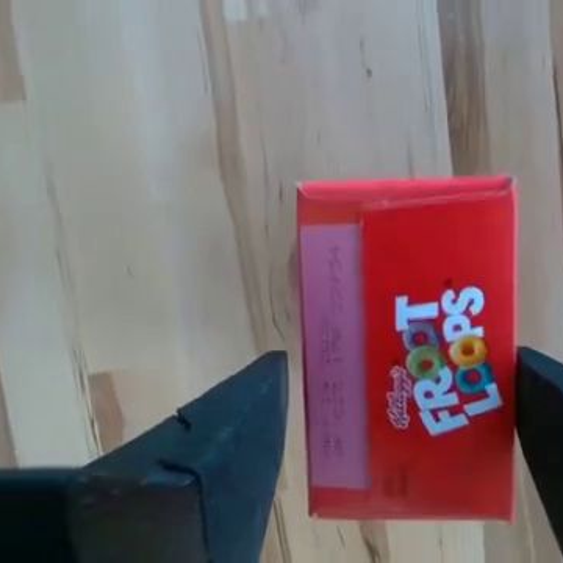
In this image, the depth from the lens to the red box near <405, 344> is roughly 9.9 centimetres.
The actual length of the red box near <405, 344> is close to 6.9 centimetres.
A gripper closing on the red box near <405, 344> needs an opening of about 4.1 centimetres.
